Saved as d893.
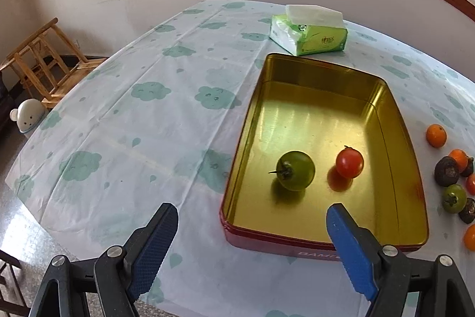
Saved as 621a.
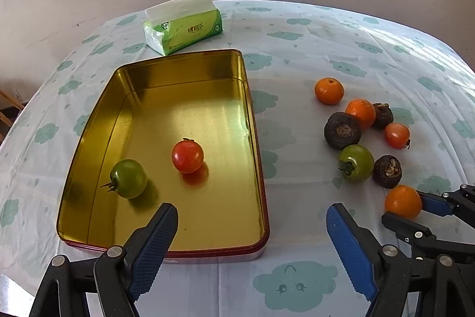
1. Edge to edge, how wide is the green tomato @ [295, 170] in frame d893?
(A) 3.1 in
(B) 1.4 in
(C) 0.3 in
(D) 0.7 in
(B) 1.4 in
